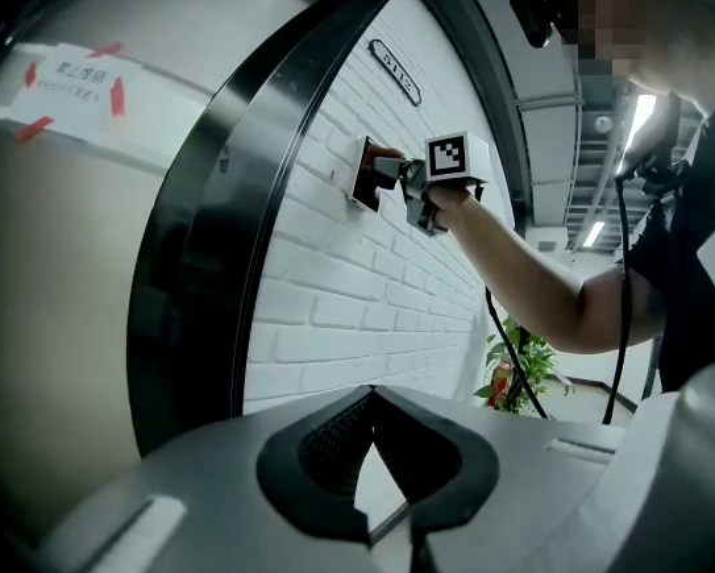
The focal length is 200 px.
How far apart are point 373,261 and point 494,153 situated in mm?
2000

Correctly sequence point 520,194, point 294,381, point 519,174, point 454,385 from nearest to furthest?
point 294,381, point 454,385, point 519,174, point 520,194

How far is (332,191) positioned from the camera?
347 mm

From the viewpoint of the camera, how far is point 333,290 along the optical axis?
37.0 cm

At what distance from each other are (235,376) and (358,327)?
0.846 feet

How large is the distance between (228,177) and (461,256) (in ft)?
3.043

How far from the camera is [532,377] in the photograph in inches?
39.08

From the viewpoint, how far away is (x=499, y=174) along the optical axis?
5.467ft

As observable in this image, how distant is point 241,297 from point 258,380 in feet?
0.472

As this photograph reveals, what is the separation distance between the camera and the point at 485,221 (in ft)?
0.790

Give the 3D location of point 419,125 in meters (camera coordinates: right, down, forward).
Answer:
(0.198, -0.545, 0.546)

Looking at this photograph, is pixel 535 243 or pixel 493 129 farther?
pixel 535 243

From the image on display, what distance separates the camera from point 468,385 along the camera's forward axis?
4.181ft

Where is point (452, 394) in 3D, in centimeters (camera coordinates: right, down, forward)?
(54.9, 63.7, 99.8)

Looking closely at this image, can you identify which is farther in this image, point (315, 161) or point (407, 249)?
point (407, 249)

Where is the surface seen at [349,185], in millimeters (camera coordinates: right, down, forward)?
(-17, -192, 354)

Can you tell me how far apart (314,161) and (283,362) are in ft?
1.134

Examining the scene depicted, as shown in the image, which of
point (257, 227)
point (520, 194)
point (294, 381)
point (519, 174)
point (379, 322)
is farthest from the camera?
point (520, 194)

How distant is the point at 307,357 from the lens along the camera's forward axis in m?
0.338

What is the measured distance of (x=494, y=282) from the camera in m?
0.243

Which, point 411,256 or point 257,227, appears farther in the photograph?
point 411,256

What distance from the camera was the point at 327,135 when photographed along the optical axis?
324 mm

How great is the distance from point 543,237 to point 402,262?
4.369 metres
